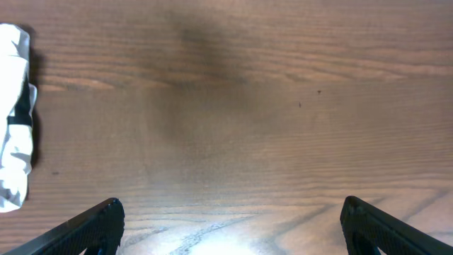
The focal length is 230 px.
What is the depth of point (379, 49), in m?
0.374
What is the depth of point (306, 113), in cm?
33.6
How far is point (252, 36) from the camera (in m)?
0.345
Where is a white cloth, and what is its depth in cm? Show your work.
Position in the image: (18, 91)
Endpoints: (18, 27), (18, 208)
Size in pixels = 208 - 27 = 181 px
True size ≈ 21.1 cm
Distance from the camera = focal length × true size / size in pixels = 230 × 21.1 / 181 = 26.8 cm
